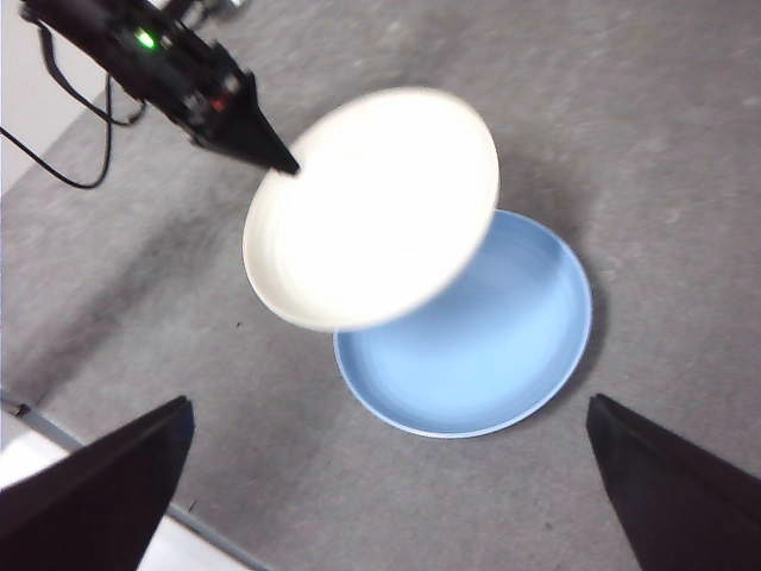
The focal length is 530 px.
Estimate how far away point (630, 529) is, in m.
0.105
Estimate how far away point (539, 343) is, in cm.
40.6
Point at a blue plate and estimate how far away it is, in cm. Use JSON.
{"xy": [488, 345], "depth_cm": 41.8}
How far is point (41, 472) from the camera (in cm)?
8.8
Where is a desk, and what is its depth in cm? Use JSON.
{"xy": [666, 179], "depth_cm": 44.9}
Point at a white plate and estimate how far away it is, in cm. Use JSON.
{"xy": [371, 208], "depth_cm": 39.5}
